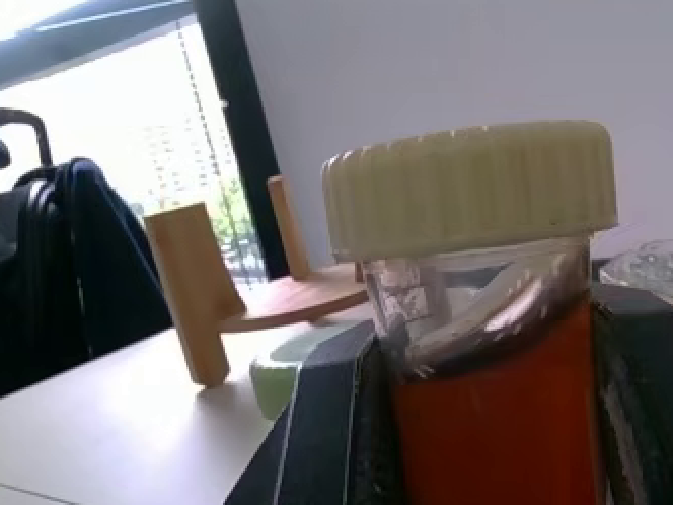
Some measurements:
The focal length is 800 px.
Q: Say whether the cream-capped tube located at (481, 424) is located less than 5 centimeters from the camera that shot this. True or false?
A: False.
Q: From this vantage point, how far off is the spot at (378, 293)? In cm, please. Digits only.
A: 8.7
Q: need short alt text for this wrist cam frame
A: A gripper holds a clear container of red-orange contents with a cream ribbed lid, above a white table near a window.
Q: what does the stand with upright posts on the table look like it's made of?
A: It looks like light-coloured wood.
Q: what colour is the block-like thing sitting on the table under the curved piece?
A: Pale green
